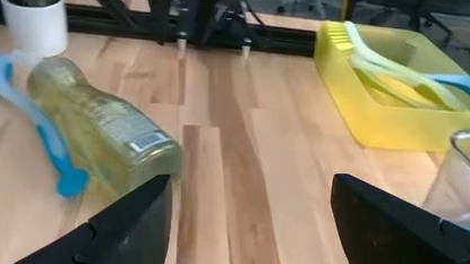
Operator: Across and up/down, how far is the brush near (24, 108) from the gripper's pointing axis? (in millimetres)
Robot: left: 230 mm and down: 68 mm
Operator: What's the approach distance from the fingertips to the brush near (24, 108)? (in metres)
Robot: around 0.282 m
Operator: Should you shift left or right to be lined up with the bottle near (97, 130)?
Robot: left
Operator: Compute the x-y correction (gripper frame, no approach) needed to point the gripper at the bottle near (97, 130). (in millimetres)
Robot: left: 121 mm and down: 63 mm
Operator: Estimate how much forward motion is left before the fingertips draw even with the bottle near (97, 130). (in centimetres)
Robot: around 20.1 cm
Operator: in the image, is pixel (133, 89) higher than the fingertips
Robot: yes
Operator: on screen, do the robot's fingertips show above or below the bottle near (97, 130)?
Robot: below
